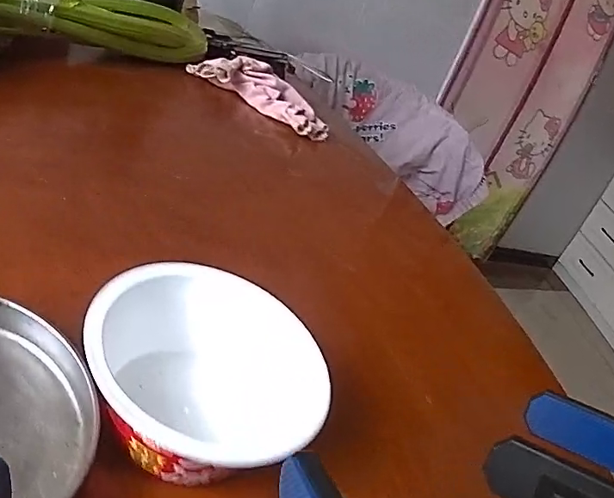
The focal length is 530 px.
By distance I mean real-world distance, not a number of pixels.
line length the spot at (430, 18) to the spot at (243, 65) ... 1115 mm
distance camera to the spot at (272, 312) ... 255 mm
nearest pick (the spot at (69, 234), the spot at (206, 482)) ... the spot at (206, 482)
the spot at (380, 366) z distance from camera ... 349 mm
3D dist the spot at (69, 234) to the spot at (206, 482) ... 189 mm
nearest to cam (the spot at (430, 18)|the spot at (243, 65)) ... the spot at (243, 65)
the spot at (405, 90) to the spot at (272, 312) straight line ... 1244 mm
